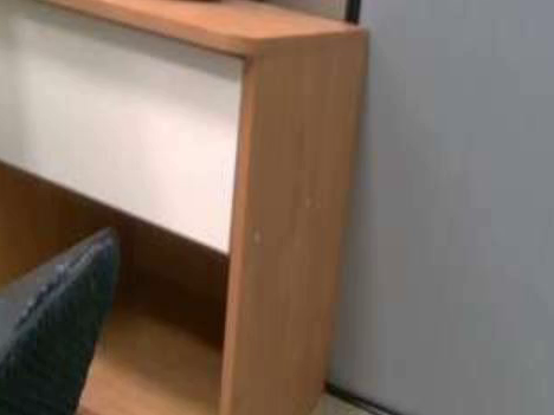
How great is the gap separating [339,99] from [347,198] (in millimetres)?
142

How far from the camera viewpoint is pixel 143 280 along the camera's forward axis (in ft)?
3.152

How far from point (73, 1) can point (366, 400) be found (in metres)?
0.594

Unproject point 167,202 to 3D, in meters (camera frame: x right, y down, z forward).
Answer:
(-0.114, -0.003, 0.611)

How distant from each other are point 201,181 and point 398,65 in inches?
13.12

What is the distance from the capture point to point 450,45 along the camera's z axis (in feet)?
2.441

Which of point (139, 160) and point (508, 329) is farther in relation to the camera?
point (508, 329)

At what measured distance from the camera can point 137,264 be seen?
0.996m

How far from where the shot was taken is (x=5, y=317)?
3.69 inches

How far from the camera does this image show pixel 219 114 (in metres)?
0.564

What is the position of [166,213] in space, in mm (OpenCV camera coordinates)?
(-116, 6, 616)

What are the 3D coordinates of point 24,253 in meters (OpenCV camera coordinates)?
(-0.343, 0.048, 0.803)

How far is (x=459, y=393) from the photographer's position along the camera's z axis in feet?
2.704

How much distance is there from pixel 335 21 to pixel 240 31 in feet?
0.836

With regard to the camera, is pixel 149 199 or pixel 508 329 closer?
pixel 149 199

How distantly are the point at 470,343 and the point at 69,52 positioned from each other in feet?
1.942

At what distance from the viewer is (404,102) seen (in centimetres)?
78.4

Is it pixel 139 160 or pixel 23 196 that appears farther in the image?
pixel 23 196

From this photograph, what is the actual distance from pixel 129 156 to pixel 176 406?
0.853 ft

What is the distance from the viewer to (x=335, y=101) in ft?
2.395

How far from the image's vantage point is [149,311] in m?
0.895
